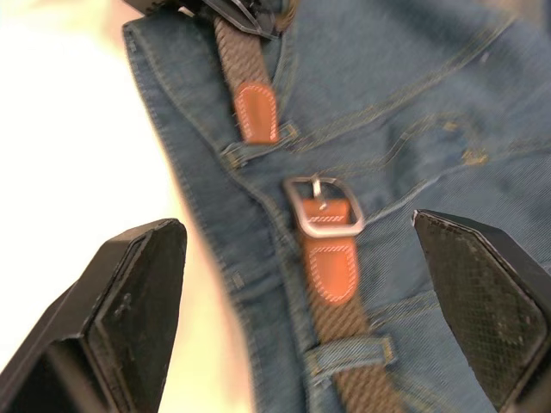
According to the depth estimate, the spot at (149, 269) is 7.3cm from the camera.
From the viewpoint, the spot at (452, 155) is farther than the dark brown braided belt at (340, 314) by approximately 4.7cm.
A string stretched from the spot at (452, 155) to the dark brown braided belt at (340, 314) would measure 13.7cm.
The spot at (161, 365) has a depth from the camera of 7.5cm.
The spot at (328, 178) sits 21.4cm from the camera.
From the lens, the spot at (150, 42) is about 22.5cm away.
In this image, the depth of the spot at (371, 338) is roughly 19.3cm.
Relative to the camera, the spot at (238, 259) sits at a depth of 19.5cm.
